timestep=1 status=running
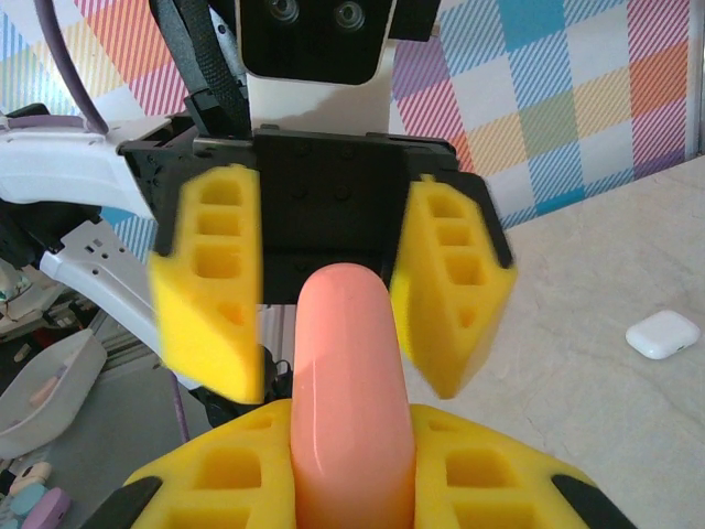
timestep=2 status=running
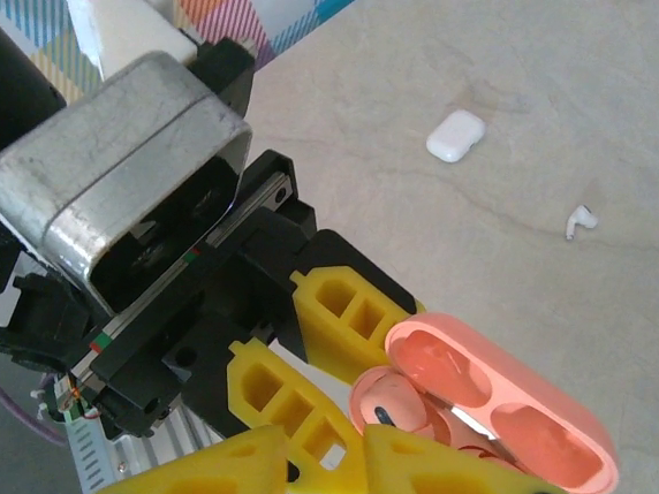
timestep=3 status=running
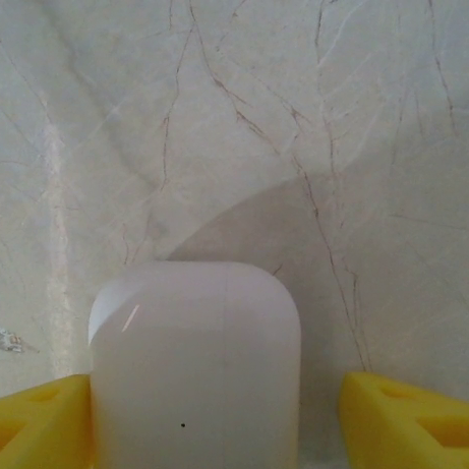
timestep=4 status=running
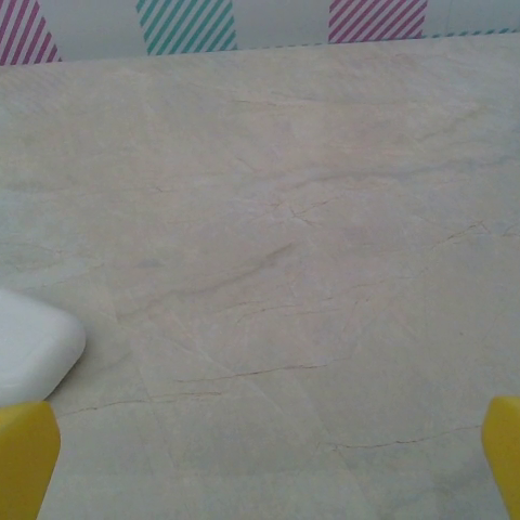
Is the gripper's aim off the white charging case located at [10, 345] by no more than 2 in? No.
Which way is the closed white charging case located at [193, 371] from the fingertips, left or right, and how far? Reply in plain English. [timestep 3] Maybe 0.2 in to the left.
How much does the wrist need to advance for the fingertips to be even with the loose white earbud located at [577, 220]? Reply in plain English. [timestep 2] 12.8 in more.
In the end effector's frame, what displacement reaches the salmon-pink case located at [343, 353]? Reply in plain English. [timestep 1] 0.1 in to the left, 1.0 in up and 0.3 in back, gripper frame.
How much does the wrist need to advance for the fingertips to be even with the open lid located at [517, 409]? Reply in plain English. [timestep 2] 0.7 in or so.
